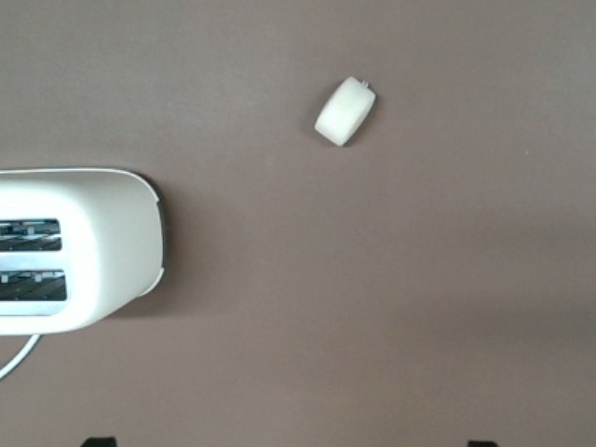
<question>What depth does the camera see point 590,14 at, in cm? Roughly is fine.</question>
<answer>The depth is 56 centimeters.</answer>
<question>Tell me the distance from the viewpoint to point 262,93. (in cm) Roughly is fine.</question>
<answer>Looks like 61 centimeters.</answer>
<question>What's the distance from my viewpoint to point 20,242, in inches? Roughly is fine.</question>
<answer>Roughly 20 inches.</answer>
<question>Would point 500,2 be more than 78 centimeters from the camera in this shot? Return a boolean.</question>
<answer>false</answer>
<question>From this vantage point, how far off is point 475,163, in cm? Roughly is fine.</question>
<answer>It's about 59 centimeters away.</answer>
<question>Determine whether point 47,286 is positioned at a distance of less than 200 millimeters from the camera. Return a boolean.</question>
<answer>false</answer>
